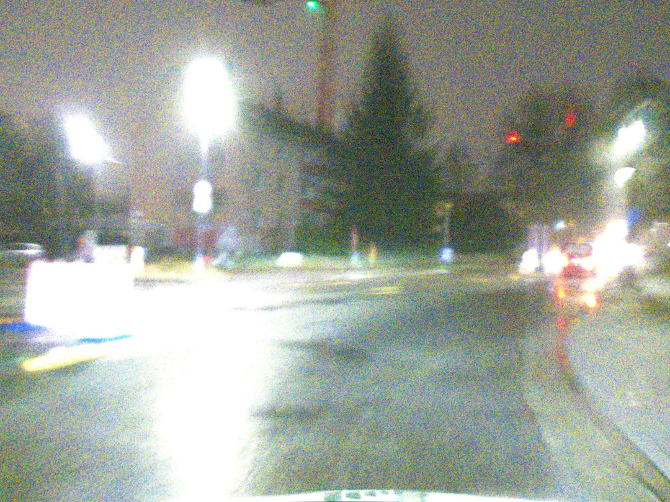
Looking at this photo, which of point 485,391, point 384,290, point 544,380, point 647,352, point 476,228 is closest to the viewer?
point 485,391

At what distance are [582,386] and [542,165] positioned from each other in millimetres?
56098

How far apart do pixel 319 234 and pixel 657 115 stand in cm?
2273

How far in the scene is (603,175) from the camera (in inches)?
1413

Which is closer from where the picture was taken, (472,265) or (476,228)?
(472,265)

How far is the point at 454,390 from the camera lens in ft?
23.2

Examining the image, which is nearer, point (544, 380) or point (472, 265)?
point (544, 380)

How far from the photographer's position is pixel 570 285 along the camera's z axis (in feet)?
140

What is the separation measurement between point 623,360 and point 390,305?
7.72m

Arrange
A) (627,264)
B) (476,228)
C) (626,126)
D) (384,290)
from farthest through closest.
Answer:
1. (476,228)
2. (626,126)
3. (627,264)
4. (384,290)

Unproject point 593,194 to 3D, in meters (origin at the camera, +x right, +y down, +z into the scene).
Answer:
(13.89, -2.89, 36.24)

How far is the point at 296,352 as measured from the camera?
363 inches

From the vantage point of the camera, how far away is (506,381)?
24.4ft

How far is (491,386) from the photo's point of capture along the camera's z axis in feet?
23.6

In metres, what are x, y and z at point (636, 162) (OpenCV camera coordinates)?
(16.98, -4.74, 37.87)

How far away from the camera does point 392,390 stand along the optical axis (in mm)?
6905

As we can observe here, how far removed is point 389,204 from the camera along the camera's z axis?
51560 mm

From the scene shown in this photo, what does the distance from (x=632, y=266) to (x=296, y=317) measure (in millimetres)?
27683

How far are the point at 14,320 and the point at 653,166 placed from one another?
109 feet

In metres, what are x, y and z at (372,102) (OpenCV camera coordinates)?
(2.90, -11.01, 52.36)

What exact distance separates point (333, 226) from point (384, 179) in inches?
279

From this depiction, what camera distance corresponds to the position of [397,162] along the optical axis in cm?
5193
